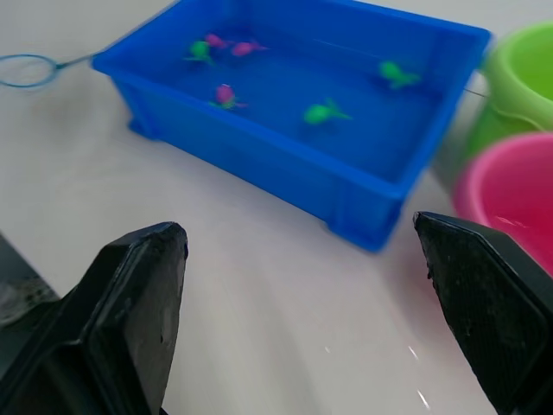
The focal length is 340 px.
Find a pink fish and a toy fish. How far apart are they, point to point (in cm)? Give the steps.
Pink fish: pixel (244, 47), depth ~ 39.4 cm
Toy fish: pixel (390, 71), depth ~ 32.4 cm
Gap across the image ~ 15.7 cm
Depth gap = 39.4 - 32.4 = 7.0 cm
Straight-line distance = sqrt(gap across the image**2 + depth gap**2) = sqrt(15.7**2 + 7.0**2) = 17.2 cm
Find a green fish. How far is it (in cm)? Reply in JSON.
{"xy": [200, 47], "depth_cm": 36.9}
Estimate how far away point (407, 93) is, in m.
0.334
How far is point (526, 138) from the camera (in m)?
0.188
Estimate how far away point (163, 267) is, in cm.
7.7
